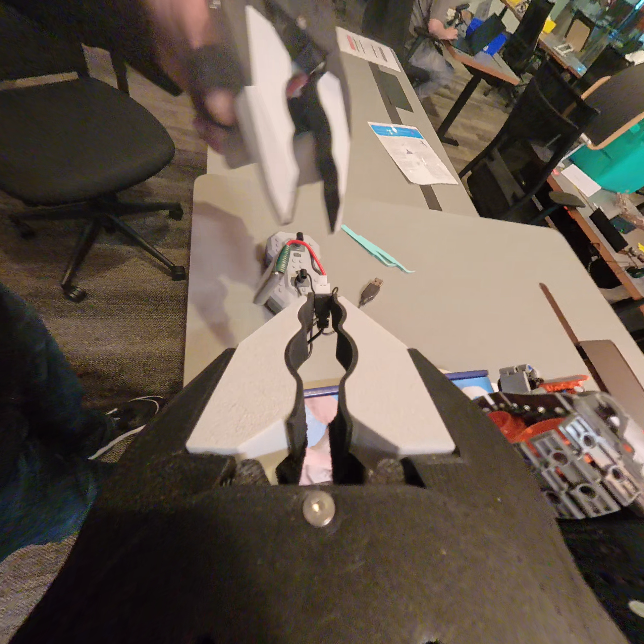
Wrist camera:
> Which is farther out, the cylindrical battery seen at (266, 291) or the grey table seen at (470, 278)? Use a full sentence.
Looking at the cylindrical battery seen at (266, 291) and the grey table seen at (470, 278), the one further back is the grey table.
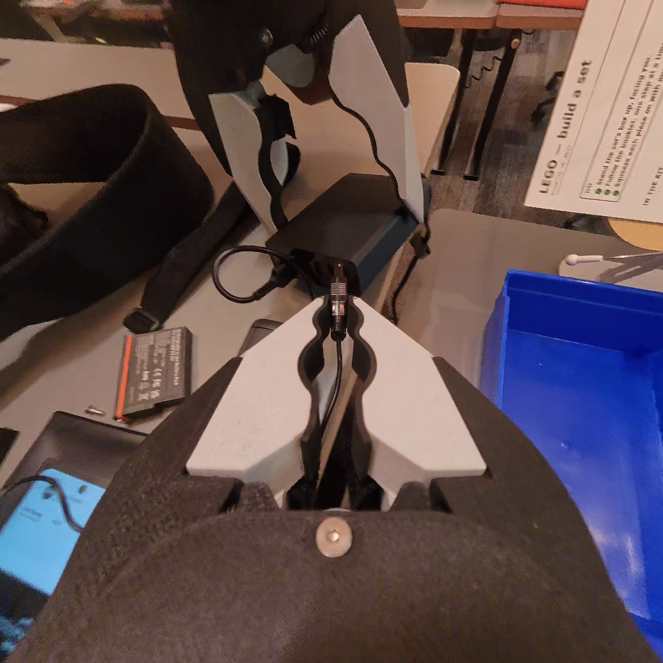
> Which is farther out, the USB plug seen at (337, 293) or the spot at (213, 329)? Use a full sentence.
Looking at the USB plug seen at (337, 293) and the spot at (213, 329), the one further back is the spot at (213, 329).
